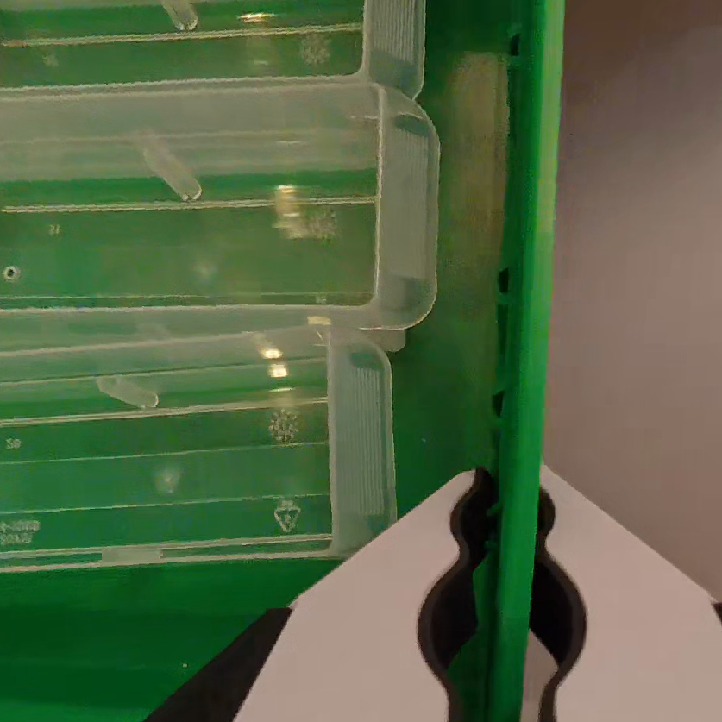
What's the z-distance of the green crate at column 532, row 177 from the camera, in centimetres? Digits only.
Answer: 11.6
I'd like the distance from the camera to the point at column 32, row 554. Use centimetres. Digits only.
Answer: 20.3
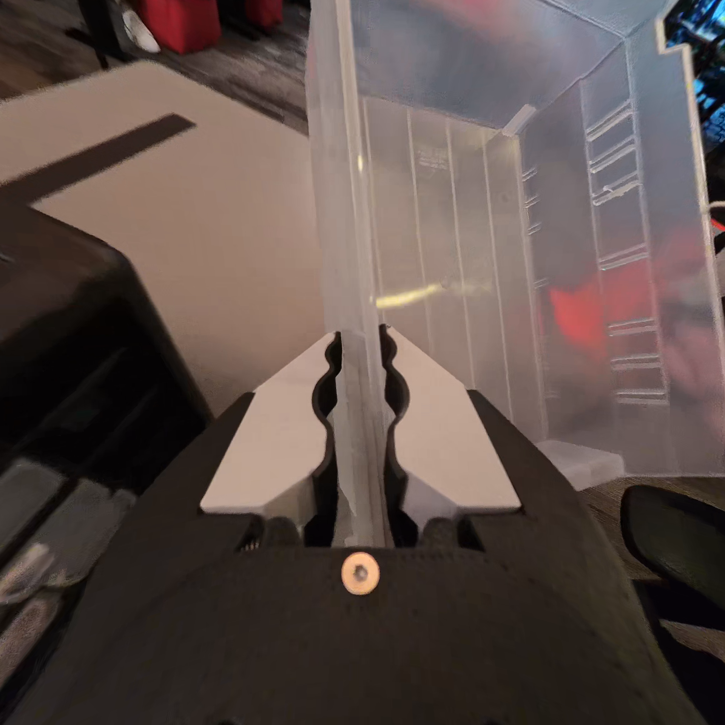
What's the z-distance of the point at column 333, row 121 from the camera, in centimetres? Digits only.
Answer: 13.9
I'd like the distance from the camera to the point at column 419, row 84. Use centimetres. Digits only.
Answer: 21.1
